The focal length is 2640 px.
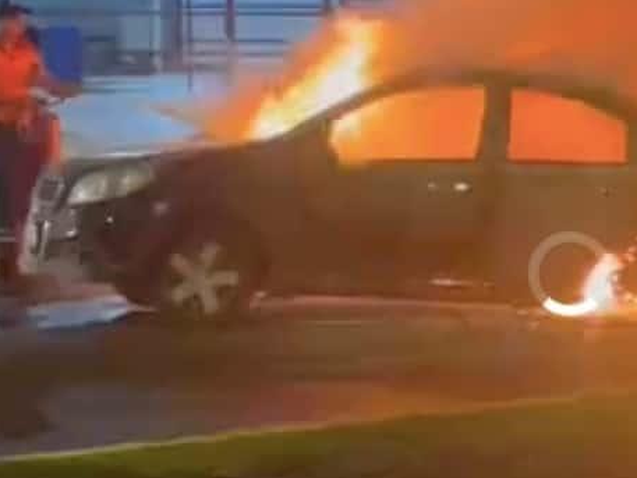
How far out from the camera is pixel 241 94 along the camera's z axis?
1632 centimetres

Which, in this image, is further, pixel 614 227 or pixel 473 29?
pixel 473 29

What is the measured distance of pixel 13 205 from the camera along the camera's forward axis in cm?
1629

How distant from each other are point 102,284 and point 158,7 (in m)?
29.4

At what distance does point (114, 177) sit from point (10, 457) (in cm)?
486

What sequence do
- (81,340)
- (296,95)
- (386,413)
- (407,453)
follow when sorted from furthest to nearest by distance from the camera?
(296,95), (81,340), (386,413), (407,453)

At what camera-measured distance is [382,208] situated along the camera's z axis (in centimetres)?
1393

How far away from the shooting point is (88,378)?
39.3 ft

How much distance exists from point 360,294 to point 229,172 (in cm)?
95

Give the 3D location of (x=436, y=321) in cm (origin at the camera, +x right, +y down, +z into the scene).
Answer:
(64, 45, 1435)

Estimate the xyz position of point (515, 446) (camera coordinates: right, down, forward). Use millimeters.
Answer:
(674, 712, 9072)

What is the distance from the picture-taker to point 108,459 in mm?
8811

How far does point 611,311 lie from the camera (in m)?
14.0

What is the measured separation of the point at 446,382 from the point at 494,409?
179 cm

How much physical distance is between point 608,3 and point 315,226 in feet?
11.3

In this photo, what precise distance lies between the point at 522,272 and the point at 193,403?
10.2ft

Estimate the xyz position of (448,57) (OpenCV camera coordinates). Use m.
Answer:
(0.78, -1.09, 15.89)

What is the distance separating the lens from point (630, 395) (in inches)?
401

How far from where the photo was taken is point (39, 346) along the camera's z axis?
42.6 ft

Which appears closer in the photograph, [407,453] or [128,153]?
[407,453]

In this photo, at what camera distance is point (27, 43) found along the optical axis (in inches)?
639

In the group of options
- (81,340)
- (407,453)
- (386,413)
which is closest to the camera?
(407,453)

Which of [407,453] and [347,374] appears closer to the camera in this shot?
[407,453]
